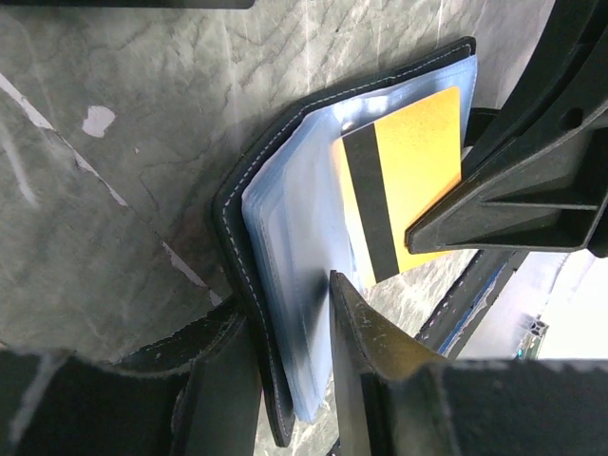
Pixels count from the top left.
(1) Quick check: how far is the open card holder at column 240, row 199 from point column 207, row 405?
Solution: Straight line: 5.1cm.
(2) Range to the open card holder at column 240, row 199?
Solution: Estimated at 10.4cm.
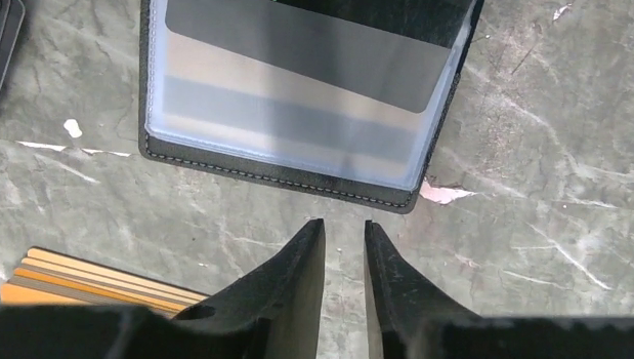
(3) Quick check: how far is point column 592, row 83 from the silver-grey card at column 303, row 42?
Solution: Straight line: 10.0cm.
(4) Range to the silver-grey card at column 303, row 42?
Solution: Estimated at 13.8cm.
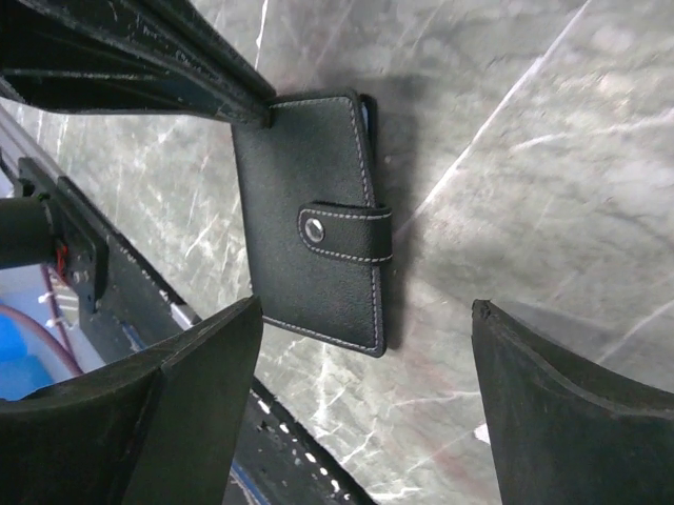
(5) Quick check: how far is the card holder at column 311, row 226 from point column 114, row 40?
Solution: Straight line: 8.7cm.
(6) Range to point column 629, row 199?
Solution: Estimated at 11.8cm.
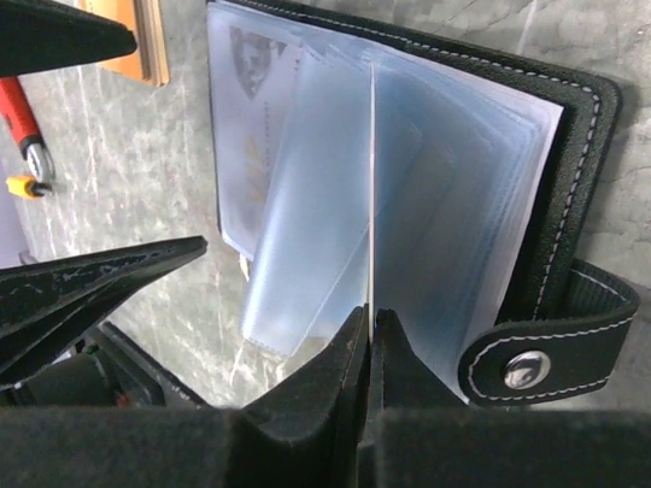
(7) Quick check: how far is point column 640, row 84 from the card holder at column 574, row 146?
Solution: Straight line: 1.7cm.
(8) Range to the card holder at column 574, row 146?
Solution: Estimated at 10.4cm.
